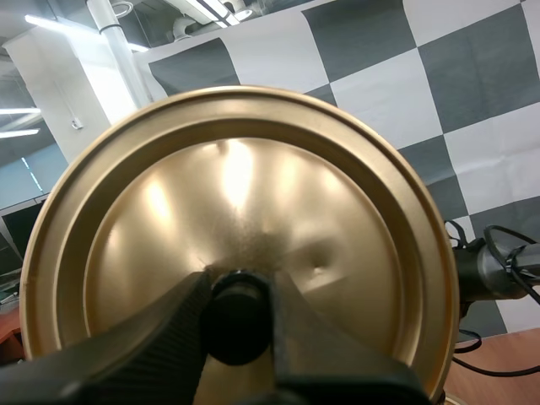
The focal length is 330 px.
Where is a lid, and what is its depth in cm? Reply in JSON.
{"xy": [225, 179], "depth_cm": 14.9}
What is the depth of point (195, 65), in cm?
61.7
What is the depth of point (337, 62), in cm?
59.0
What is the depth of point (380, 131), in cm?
59.8
